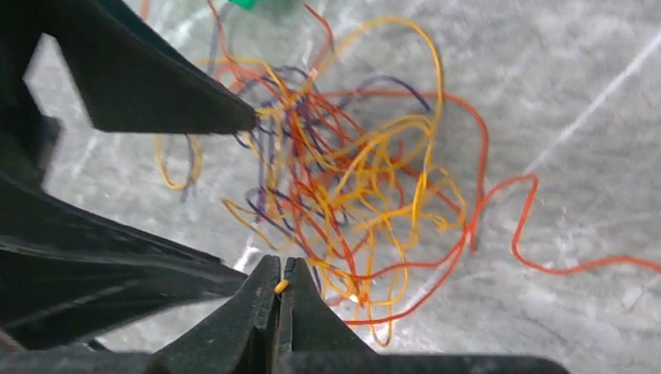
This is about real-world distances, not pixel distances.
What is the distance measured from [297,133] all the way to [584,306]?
7.41 inches

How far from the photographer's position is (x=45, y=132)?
201 millimetres

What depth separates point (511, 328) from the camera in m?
0.261

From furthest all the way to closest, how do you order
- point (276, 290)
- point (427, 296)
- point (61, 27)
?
point (427, 296), point (61, 27), point (276, 290)

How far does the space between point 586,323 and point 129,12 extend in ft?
0.817

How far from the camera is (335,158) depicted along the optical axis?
0.310 meters

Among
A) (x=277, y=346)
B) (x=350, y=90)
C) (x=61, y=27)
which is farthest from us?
(x=350, y=90)

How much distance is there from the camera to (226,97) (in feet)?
0.708

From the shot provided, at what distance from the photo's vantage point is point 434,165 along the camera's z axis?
0.931 feet

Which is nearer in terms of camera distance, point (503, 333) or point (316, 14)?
point (503, 333)

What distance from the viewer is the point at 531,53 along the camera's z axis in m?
0.264

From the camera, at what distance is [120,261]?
0.144 metres

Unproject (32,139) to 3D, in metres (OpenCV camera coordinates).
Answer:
(-0.115, -0.019, 0.187)

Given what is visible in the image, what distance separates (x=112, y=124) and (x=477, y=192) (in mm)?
187

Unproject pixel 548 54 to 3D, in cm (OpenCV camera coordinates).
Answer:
(11.0, -6.7, 26.0)

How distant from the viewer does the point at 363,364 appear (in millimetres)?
33

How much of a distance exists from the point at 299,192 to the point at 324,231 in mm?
31

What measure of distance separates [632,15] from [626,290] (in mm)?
129

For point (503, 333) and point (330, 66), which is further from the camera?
point (330, 66)

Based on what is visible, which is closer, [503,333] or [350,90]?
[503,333]

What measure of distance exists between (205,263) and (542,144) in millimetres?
182

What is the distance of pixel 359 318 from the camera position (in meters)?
0.299

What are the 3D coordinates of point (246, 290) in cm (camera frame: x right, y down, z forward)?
(-1.9, 2.3, 10.9)
